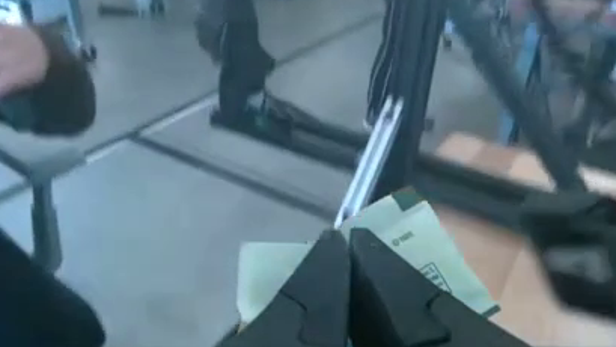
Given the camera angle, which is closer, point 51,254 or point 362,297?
point 362,297

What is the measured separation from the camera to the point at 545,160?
1.570 ft

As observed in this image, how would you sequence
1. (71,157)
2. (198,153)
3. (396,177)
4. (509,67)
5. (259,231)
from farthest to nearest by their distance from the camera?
(198,153) > (259,231) > (71,157) > (396,177) > (509,67)

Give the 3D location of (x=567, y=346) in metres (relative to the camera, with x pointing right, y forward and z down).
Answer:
(0.207, 0.395, 0.138)

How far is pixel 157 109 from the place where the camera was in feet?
9.239

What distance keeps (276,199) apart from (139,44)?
2.413 meters

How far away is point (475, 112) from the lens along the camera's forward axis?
8.280 ft

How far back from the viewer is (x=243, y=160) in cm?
235.1

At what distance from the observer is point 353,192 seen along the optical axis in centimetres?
51.9

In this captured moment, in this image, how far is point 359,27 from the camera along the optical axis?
14.479 ft

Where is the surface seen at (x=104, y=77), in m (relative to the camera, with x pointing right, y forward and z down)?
(-1.349, 3.206, -0.632)

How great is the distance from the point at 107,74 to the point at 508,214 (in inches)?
127.22

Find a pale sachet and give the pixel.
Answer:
[408, 254]

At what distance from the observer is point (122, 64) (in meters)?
3.451

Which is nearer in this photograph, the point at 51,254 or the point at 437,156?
the point at 437,156

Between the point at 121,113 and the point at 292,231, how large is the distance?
55.76 inches

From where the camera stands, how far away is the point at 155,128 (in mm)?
2603

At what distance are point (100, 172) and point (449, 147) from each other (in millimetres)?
1907
